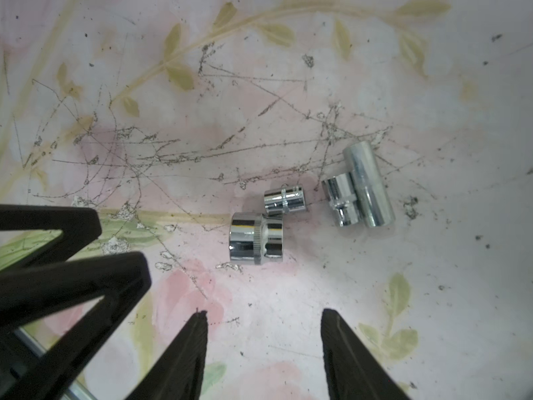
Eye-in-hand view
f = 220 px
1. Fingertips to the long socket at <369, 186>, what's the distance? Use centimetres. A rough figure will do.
9 cm
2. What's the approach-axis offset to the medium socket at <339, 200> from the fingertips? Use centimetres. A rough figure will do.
6 cm
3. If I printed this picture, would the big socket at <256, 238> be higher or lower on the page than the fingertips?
higher
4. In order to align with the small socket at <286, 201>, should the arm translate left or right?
right
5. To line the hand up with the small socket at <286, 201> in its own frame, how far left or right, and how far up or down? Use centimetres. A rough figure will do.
right 1 cm / up 2 cm
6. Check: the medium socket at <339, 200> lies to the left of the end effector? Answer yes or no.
no
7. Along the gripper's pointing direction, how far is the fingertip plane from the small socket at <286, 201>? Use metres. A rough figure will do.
0.06 m
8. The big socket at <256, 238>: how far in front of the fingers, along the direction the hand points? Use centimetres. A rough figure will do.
5 cm
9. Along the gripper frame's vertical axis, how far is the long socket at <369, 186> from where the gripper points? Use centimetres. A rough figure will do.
up 3 cm
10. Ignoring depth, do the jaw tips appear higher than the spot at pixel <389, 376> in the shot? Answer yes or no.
yes
